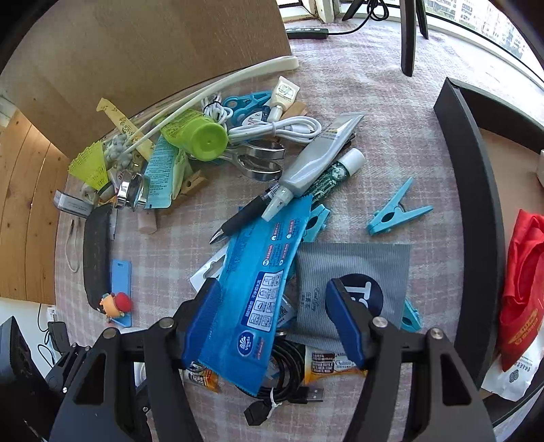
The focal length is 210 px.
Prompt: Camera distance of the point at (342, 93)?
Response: 0.166m

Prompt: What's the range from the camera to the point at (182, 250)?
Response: 0.175m

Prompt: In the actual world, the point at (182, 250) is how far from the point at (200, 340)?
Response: 0.113m

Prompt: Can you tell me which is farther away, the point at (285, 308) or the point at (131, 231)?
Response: the point at (131, 231)

